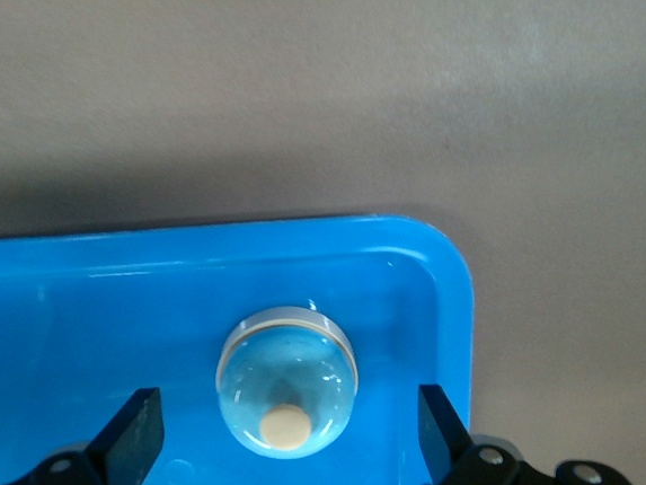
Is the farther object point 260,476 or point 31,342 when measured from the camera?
point 260,476

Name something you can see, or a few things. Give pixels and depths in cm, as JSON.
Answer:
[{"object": "bell", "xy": [288, 381], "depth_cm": 17.5}]

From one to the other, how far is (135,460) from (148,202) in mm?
105

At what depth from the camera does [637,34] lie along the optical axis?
0.18m

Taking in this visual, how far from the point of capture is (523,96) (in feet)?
0.61

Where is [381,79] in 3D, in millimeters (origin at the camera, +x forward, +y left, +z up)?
(182, -25, 68)

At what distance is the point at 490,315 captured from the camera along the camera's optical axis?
0.694ft

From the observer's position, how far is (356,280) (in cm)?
20.1

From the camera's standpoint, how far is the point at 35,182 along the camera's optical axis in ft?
0.61

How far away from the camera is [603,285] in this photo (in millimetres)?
211

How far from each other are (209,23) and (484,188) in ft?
0.45

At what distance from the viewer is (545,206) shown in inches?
7.85

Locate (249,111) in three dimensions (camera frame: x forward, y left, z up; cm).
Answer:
(18.3, 3.1, 5.5)

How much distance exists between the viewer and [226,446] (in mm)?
221

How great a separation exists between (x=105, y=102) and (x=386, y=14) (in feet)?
0.40

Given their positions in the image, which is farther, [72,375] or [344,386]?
[72,375]

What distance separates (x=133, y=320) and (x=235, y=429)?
0.226ft
